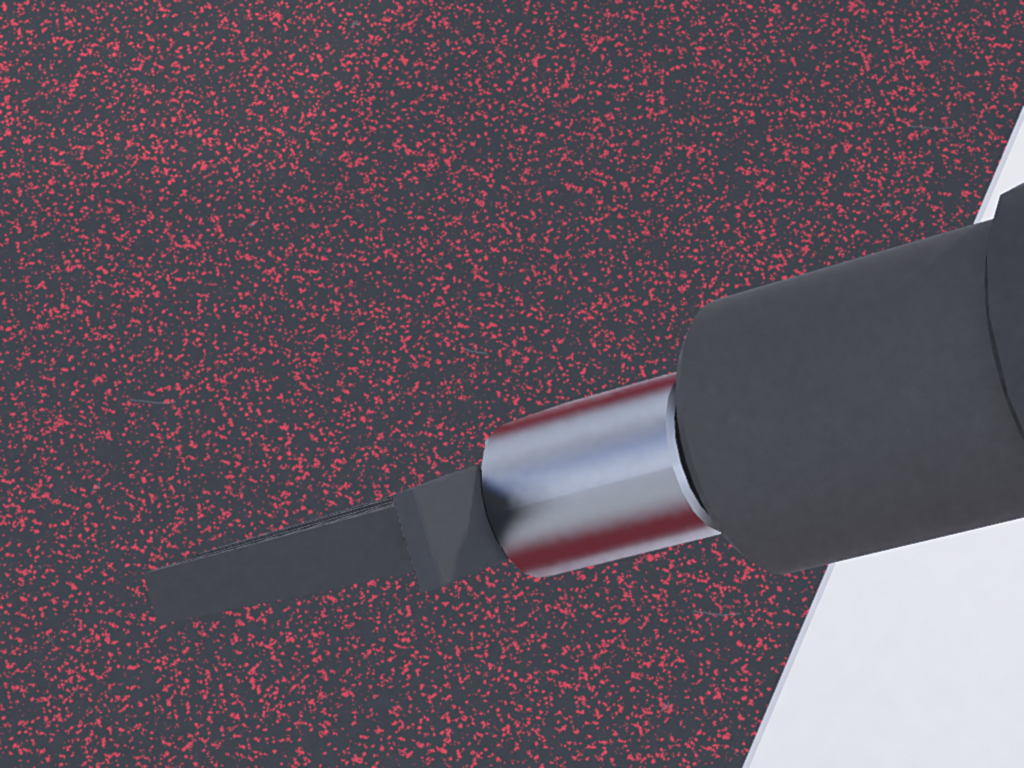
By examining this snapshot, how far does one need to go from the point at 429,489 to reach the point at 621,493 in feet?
0.13

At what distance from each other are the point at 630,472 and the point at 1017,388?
0.282 ft

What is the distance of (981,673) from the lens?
0.89m

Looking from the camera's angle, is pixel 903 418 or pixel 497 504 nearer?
pixel 903 418

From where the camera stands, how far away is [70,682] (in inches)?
61.28

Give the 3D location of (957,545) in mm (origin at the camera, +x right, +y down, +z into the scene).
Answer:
(131, 47, 908)

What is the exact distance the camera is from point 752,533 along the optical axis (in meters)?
0.61

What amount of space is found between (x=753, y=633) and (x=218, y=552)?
890mm

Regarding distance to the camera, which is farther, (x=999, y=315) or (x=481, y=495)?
(x=481, y=495)

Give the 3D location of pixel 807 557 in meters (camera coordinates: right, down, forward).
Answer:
(0.059, 0.035, 0.618)

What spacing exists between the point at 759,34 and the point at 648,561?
335mm

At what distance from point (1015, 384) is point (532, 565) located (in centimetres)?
11.8

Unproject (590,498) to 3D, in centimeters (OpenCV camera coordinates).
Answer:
(1.6, 2.3, 62.3)

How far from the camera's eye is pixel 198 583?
2.261 ft

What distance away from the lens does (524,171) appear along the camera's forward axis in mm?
1699

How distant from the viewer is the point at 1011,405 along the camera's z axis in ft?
1.89

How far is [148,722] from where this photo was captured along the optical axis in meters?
1.54

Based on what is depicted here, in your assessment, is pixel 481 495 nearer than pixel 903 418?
No

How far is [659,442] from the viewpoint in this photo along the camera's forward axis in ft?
2.01

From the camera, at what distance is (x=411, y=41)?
1.74m

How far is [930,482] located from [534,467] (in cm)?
8.4
